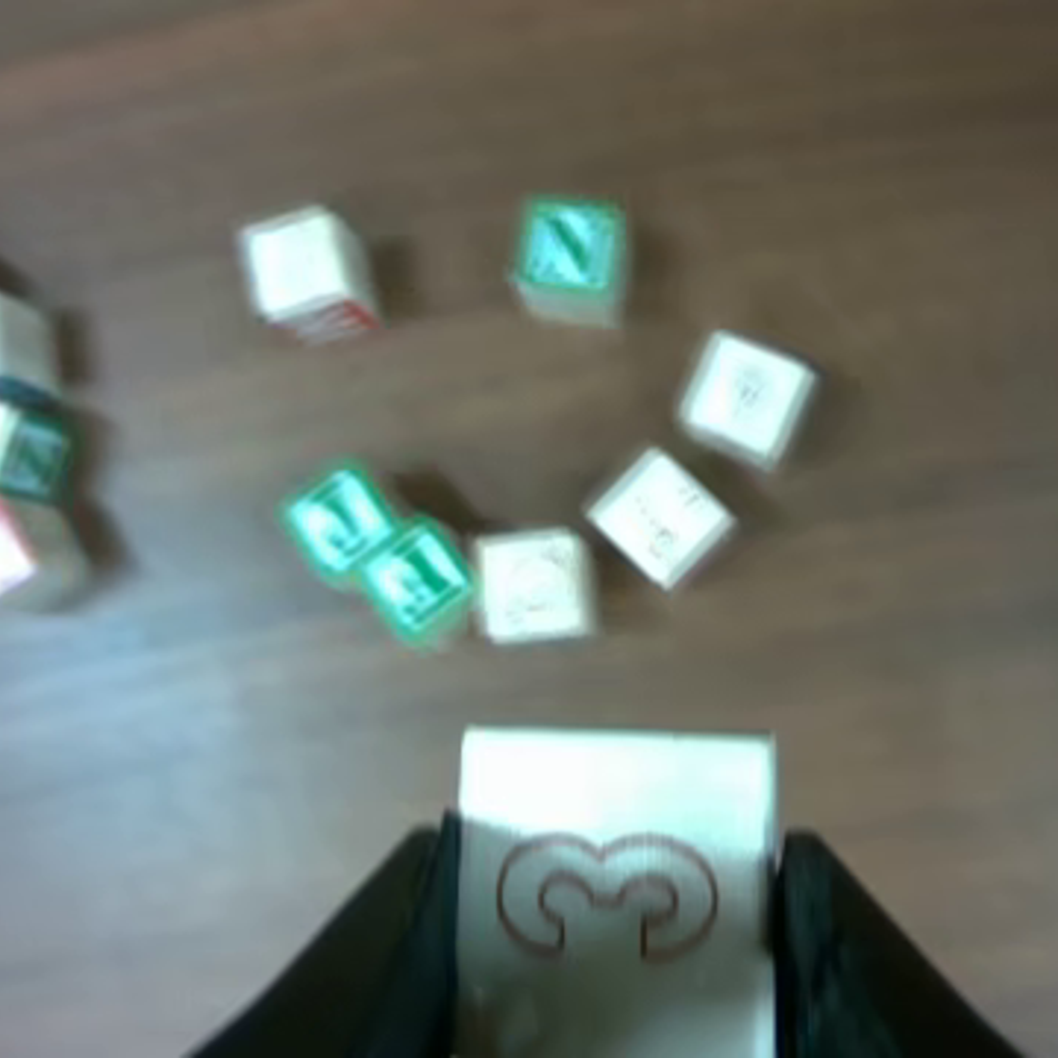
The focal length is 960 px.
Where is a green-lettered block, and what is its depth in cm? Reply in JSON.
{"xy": [342, 518], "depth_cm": 29.6}
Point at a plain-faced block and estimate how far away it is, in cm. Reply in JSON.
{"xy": [539, 606], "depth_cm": 28.6}
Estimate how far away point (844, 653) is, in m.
0.31
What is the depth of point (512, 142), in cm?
33.7
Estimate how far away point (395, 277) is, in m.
0.34
